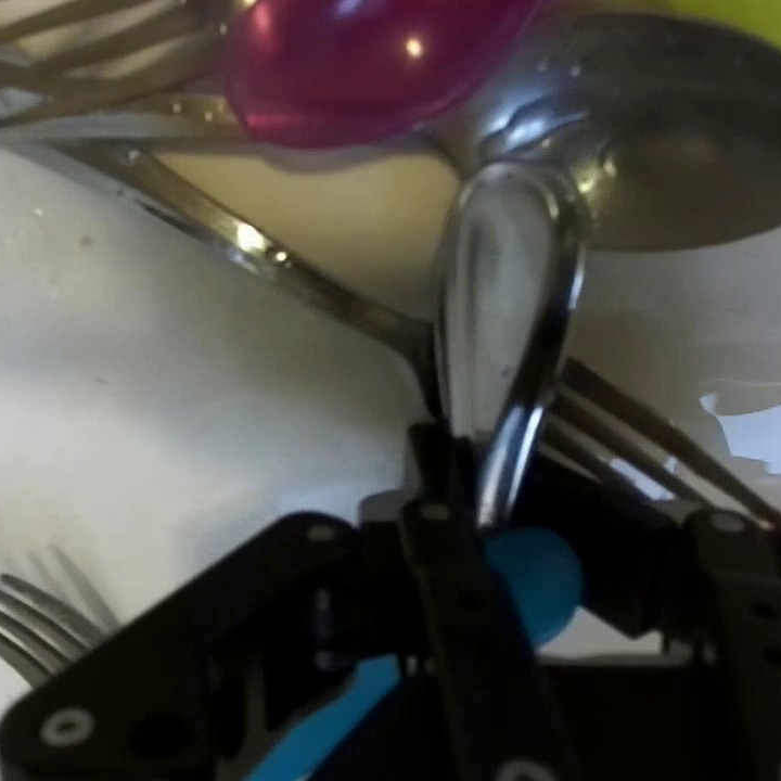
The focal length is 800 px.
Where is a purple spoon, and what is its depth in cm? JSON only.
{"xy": [347, 68], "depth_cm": 12.9}
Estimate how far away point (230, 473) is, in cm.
17.4
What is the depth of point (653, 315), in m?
0.158
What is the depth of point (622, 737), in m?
0.085
